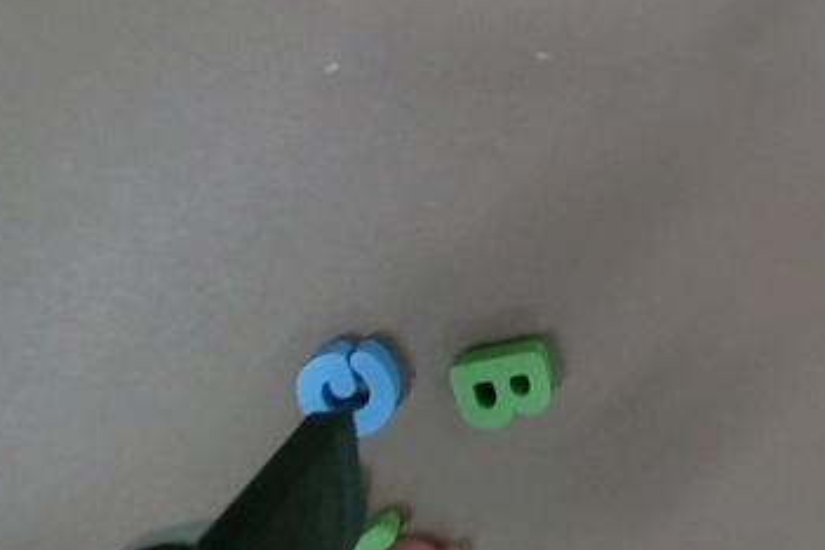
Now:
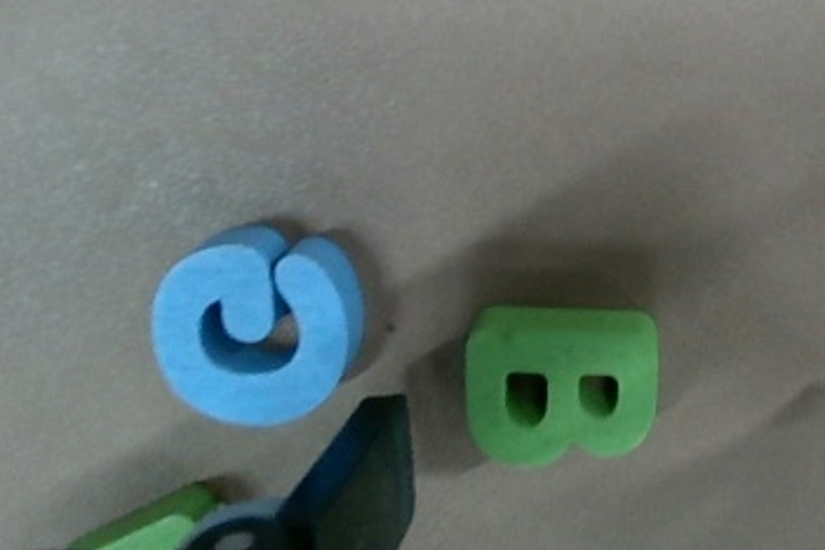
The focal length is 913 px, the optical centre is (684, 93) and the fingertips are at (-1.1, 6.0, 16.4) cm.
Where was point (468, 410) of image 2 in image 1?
[459, 406]
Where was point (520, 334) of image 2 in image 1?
[474, 365]
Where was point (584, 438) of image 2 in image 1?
[519, 407]
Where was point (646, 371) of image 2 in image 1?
[540, 368]
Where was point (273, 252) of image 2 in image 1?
[347, 352]
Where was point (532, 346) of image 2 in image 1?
[481, 369]
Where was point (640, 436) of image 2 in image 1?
[547, 399]
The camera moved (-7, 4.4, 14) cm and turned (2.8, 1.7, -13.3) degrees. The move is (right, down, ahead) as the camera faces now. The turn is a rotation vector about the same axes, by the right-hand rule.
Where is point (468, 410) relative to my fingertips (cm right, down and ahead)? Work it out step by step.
Match in image 1: (459, 406)
Lens distortion: small
With the camera's turn undone = (459, 406) rotated by (-2.8, -1.7, 13.3) degrees = (353, 394)
Shift in x = 353 - 468 = -115 px
Pixels from centre = 353 - 684 = -331 px
Depth = (focal length * move right - pixels from centre * move ahead) / shift = (913 * (-7) - (-331) * 14) / (-115) = (-6391 - (-4634)) / (-115) = -1757 / (-115) = 15.3 cm
Right of the camera = (x - centre x) * depth / focal length = (468 - 684) * 15.3 / 913 = -3.6 cm
Down from the camera = (y - centre y) * depth / focal length = (410 - 93) * 15.3 / 913 = 5.3 cm
Offset = (right, down, depth) - fingertips = (-3.6, 5.3, 15.3) - (-1.1, 6.0, 16.4) = (-2.5, -0.7, -1.1) cm
Is that point where the fingertips would close? maybe
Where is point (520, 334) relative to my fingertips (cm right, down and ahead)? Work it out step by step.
Match in image 1: (474, 365)
Lens distortion: small
With the camera's turn undone = (474, 365) rotated by (-2.8, -1.7, 13.3) degrees = (379, 356)
Shift in x = 379 - 520 = -141 px
Pixels from centre = 379 - 684 = -305 px
Depth = (focal length * move right - pixels from centre * move ahead) / shift = (913 * (-7) - (-305) * 14) / (-141) = (-6391 - (-4270)) / (-141) = -2121 / (-141) = 15.0 cm
Right of the camera = (x - centre x) * depth / focal length = (520 - 684) * 15.0 / 913 = -2.7 cm
Down from the camera = (y - centre y) * depth / focal length = (334 - 93) * 15.0 / 913 = 4.0 cm
Offset = (right, down, depth) - fingertips = (-2.7, 4.0, 15.0) - (-1.1, 6.0, 16.4) = (-1.6, -2.0, -1.4) cm
Is that point where the fingertips would close? no
